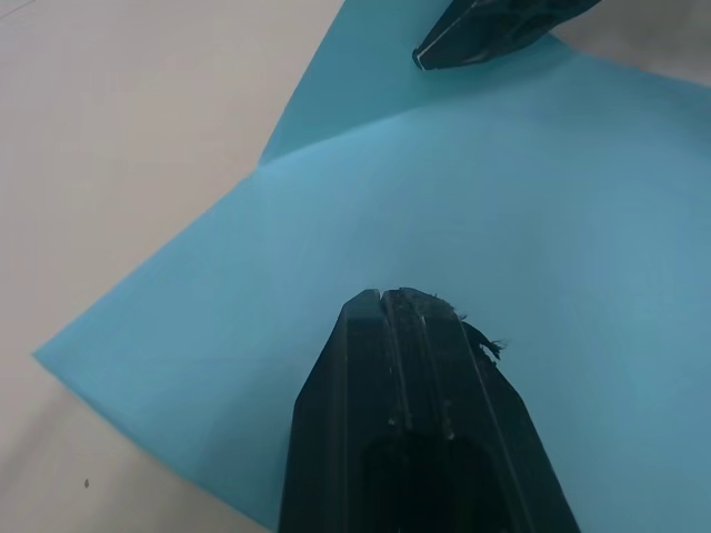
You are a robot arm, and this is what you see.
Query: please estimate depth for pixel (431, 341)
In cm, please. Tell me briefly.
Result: Looking through the camera, pixel (431, 341) is about 6.6 cm away.
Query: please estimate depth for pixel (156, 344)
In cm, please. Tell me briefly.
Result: Looking through the camera, pixel (156, 344) is about 9.2 cm away.
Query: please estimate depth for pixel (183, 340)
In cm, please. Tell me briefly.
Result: Looking through the camera, pixel (183, 340) is about 9.3 cm away.
